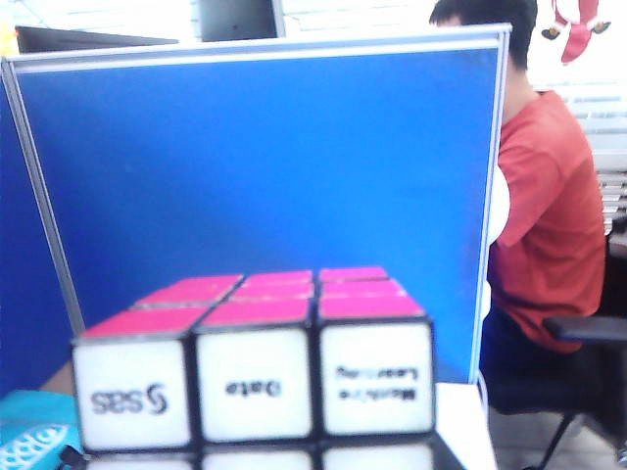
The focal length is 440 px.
Prompt: How far away does pixel (76, 260) sit from the point where this was shot?
A. 596 millimeters B. 907 millimeters C. 391 millimeters
Response: A. 596 millimeters

Prompt: Which one is deeper in the image, pixel (142, 79) or pixel (60, 389)?
A. pixel (60, 389) B. pixel (142, 79)
Response: A. pixel (60, 389)

Prompt: Pixel (574, 24): how much farther than pixel (24, 266)?
A. 317 millimeters B. 462 millimeters C. 674 millimeters D. 982 millimeters
Response: D. 982 millimeters

Prompt: Would pixel (445, 170) be more than 220 millimeters from the camera in this shot?
A. Yes B. No
Response: A. Yes

Prompt: Check whether the distance from the camera to pixel (423, 229) is below 370 millimeters.
A. Yes B. No
Response: B. No

